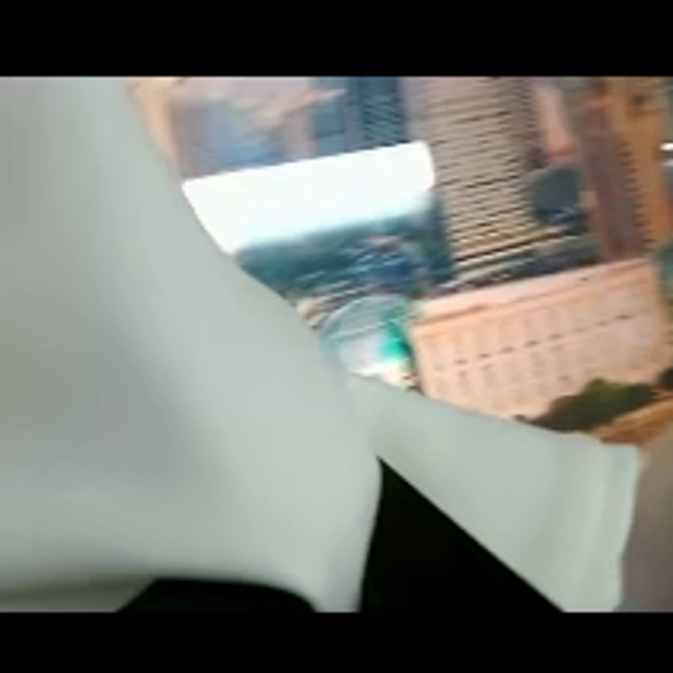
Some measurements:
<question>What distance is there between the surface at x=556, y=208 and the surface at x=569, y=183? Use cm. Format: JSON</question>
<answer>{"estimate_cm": 2.0}</answer>
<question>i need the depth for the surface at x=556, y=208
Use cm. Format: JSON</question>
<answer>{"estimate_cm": 46.6}</answer>
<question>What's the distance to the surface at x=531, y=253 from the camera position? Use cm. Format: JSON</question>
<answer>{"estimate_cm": 45.6}</answer>
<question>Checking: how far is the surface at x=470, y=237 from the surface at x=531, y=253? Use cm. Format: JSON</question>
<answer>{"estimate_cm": 3.8}</answer>
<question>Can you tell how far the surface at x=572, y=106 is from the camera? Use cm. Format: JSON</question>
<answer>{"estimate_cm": 47.9}</answer>
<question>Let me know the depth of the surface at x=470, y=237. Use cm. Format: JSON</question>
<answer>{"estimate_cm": 44.9}</answer>
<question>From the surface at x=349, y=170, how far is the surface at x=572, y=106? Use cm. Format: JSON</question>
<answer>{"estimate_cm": 15.3}</answer>
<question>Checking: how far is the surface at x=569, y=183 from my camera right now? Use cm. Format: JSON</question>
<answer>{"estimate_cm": 47.2}</answer>
